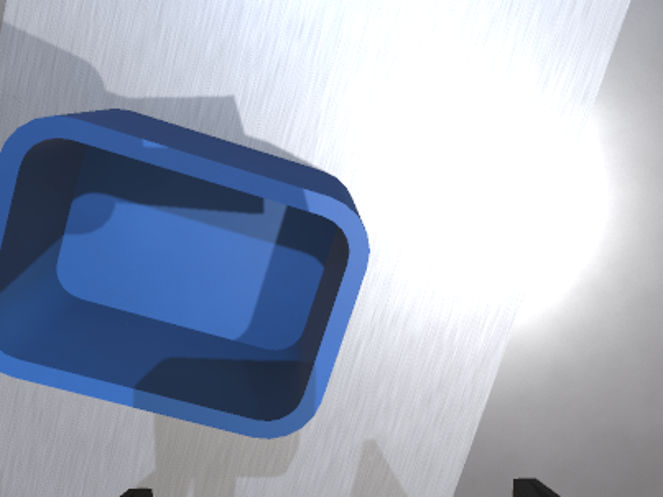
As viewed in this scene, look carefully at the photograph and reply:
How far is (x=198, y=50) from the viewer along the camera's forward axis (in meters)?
0.24

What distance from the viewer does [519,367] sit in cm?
28.4

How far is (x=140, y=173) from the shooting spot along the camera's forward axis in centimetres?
25.1

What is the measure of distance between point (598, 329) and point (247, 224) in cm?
16.5

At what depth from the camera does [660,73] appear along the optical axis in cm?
25.3

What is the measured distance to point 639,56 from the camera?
0.822ft

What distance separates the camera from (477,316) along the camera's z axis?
0.28 m

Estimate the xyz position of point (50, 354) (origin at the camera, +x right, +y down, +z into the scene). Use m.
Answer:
(-0.095, 0.035, 0.216)

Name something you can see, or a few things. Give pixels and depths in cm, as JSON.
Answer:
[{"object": "bin", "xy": [165, 272], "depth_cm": 26.2}]

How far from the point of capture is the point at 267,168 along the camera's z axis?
0.21m

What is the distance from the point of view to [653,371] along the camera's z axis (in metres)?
0.29

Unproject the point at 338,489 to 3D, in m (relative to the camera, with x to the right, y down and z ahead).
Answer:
(0.003, 0.111, 0.296)
